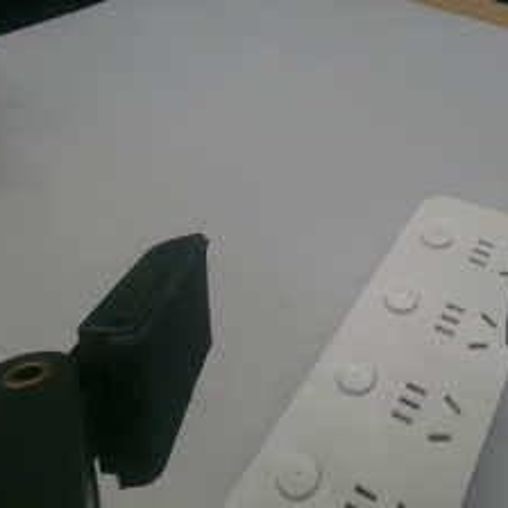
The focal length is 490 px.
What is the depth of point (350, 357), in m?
0.196
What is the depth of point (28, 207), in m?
0.320
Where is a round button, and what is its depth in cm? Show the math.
Position in the image: (298, 470)
Edge pixels: (277, 476), (318, 476)
Span in pixels = 318 − 277 = 41 px
True span ≈ 1.4 cm
Depth = focal length × true span / span in pixels = 490 × 1.4 / 41 = 16.7 cm
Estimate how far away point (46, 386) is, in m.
0.059
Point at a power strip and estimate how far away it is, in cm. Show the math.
Position in the image: (375, 443)
Edge pixels: (336, 337), (484, 433)
Span in pixels = √((484 − 336)² + (433 − 337)²) = 176 px
True span ≈ 6.5 cm
Depth = focal length × true span / span in pixels = 490 × 6.5 / 176 = 18.1 cm
